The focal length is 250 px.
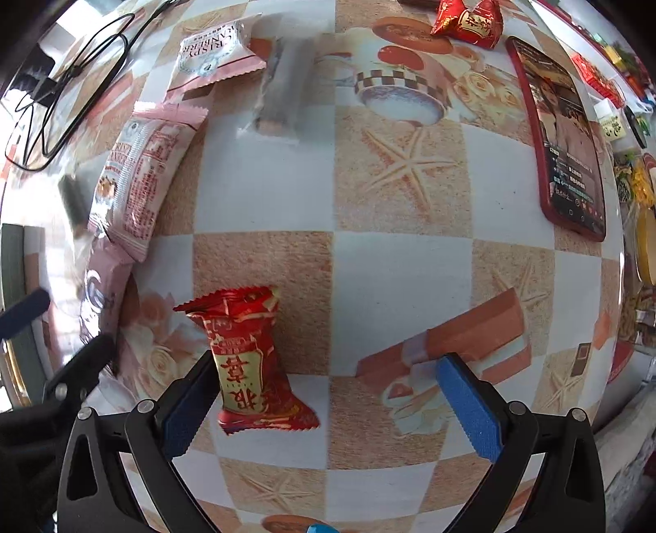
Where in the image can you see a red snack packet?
(250, 361)

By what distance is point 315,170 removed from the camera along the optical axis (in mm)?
99

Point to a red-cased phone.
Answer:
[570,139]

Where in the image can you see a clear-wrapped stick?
(283, 94)

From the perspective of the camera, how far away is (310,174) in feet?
0.324
